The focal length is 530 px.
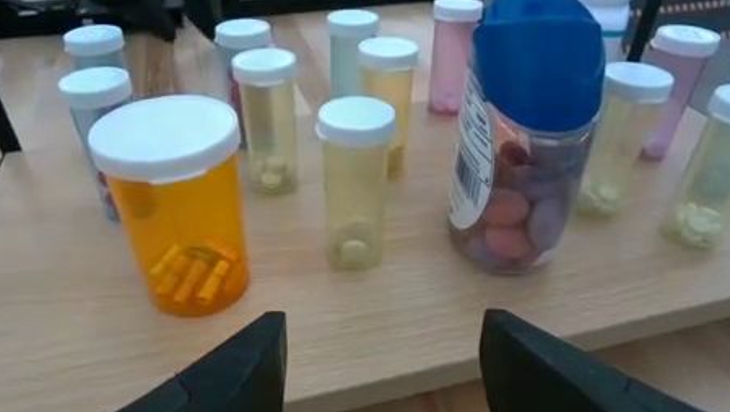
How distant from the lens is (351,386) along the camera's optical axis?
0.549 ft

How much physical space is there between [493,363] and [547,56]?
11.3 cm

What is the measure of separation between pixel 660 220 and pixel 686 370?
2.59 inches

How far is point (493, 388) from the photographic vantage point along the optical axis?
9.6 centimetres

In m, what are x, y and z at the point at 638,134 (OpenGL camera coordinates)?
(0.112, 0.029, -0.226)

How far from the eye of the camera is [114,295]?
19.7 cm

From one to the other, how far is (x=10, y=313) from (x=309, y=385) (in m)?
0.117

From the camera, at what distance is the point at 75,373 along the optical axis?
166 millimetres

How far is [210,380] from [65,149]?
0.267 m

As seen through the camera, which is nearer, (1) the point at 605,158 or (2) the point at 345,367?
(2) the point at 345,367

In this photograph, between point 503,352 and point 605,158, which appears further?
point 605,158

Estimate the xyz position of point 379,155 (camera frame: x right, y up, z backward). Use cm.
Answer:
(0.5, 1.7, -19.0)

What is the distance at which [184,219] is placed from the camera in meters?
0.166

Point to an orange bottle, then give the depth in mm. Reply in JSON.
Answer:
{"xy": [176, 204], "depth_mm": 161}

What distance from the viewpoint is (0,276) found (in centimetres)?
20.4

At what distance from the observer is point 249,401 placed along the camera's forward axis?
74mm

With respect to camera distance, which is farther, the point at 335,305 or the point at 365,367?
the point at 335,305

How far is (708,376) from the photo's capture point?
227mm
